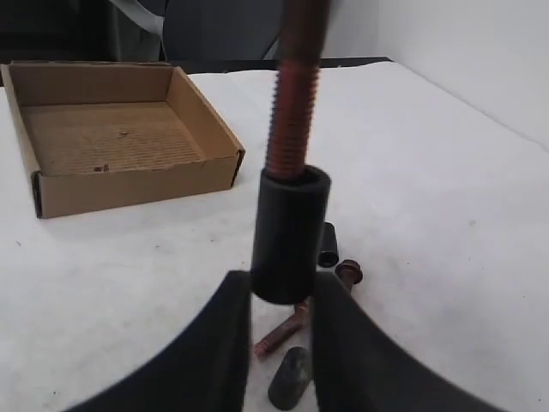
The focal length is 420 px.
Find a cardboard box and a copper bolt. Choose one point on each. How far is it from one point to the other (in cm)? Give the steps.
Cardboard box: at (206, 130), depth ≈ 39.0 cm
Copper bolt: at (296, 103), depth ≈ 9.1 cm
Difference in the image plane ≈ 7.7 cm
Depth difference = 39.0 - 9.1 = 29.9 cm
Total distance = √(difference in the image plane² + depth difference²) = √(7.7² + 29.9²) = 30.9 cm
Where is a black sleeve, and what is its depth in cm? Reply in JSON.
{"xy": [290, 232], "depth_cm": 10.3}
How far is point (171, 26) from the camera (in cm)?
108.3
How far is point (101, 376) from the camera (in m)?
0.216
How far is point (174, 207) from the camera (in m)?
0.327
